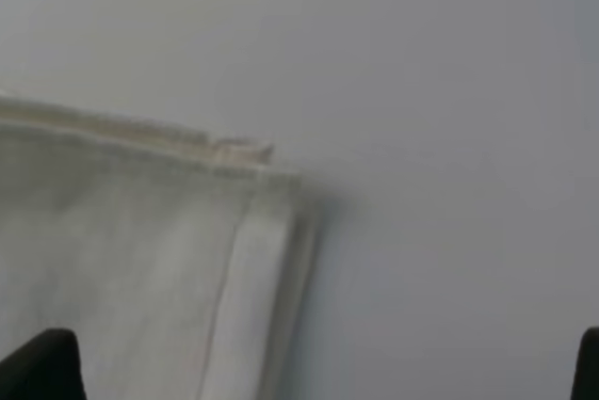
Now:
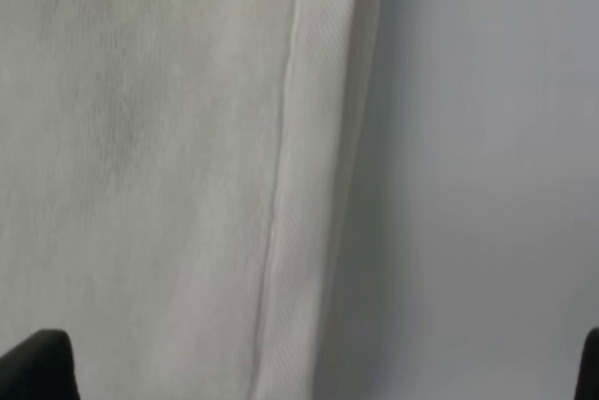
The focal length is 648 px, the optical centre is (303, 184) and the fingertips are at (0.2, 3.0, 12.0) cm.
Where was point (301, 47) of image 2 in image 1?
[237, 277]
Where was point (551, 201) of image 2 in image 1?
out of view
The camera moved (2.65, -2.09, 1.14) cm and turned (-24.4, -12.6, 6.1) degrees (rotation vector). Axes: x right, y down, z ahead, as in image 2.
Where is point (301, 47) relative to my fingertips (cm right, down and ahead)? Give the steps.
Match in image 1: (237, 277)
Lens distortion: small
With the camera's turn undone = (237, 277) rotated by (24.4, 12.6, -6.1) degrees = (378, -7)
Shift in x = 378 - 301 = 77 px
Pixels from centre = 378 - 303 = 75 px
Depth = (focal length * move right - pixels from centre * move ahead) / shift = (648 * 2.65 - 75 * 1.14) / 77 = (1717.2 - 85.5) / 77 = 1631.7 / 77 = 21.2 cm
Right of the camera = (x - centre x) * depth / focal length = (301 - 303) * 21.2 / 648 = -0.1 cm
Down from the camera = (y - centre y) * depth / focal length = (47 - 184) * 21.2 / 648 = -4.5 cm
From the fingertips = (right, down, depth) - fingertips = (-0.1, -4.5, 21.2) - (0.2, 3.0, 12.0) = (-0.3, -7.5, 9.2) cm
Between the fingers? no
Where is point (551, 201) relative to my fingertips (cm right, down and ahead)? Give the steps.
Match in image 1: out of view, so can't triangulate
Depth by eye: about 22.2 cm
Right of the camera = (x - centre x) * depth / focal length = (551 - 303) * 22.2 / 648 = 8.5 cm
Down from the camera = (y - centre y) * depth / focal length = (201 - 184) * 22.2 / 648 = 0.6 cm
From the fingertips = (right, down, depth) - fingertips = (8.5, 0.6, 22.2) - (0.2, 3.0, 12.0) = (8.3, -2.4, 10.2) cm
Between the fingers? no
